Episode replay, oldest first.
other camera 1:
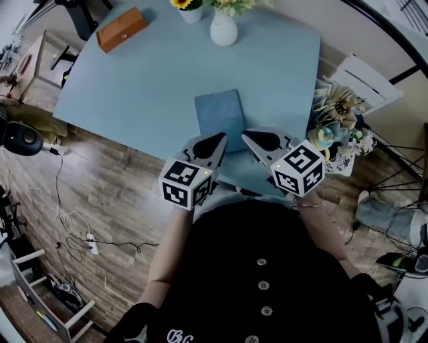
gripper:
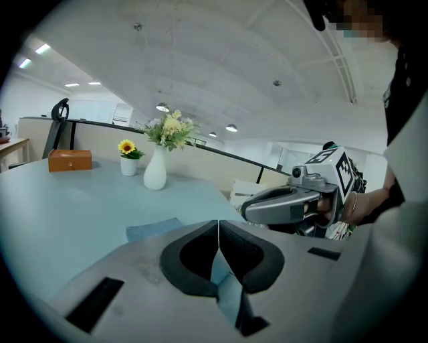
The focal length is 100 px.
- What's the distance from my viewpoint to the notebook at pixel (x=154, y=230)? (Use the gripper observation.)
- 21 cm
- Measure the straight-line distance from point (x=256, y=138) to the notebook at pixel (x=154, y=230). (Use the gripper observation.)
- 484 cm
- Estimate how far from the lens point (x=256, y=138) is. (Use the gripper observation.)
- 430 cm
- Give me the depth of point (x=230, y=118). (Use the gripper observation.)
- 473 cm
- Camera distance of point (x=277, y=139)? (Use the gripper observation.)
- 352 cm
